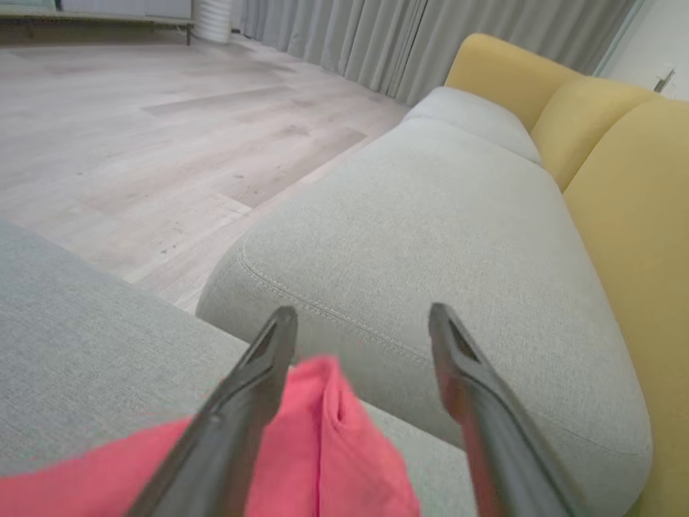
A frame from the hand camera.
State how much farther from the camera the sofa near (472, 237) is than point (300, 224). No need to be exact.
7 cm.
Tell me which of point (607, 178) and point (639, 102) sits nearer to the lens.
Point (607, 178).
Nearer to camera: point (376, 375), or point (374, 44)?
Point (376, 375).
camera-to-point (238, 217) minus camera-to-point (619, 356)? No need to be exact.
63 cm.
